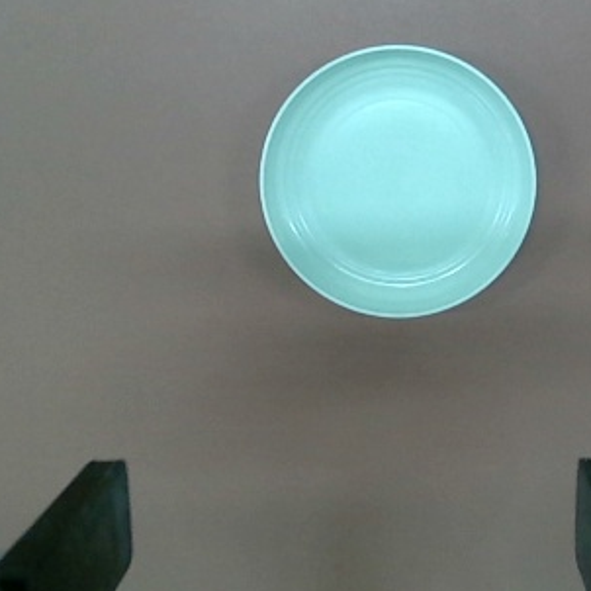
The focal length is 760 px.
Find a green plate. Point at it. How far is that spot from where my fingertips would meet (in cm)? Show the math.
Where the fingertips would meet: at (355, 475), depth ≈ 16.4 cm
Green plate: at (400, 165), depth ≈ 56.2 cm
Ahead = object depth - fingertip depth = 56.2 - 16.4 = 39.8 cm
Right of the fingertips ≈ 0.8 cm
Down from the fingertips ≈ -7.9 cm
Distance = √(ahead² + right² + down²) = √(39.8² + 0.8² + (-7.9)²) = 40.6 cm
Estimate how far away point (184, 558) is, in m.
0.621
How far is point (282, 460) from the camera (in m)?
0.606
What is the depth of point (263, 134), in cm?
56.5
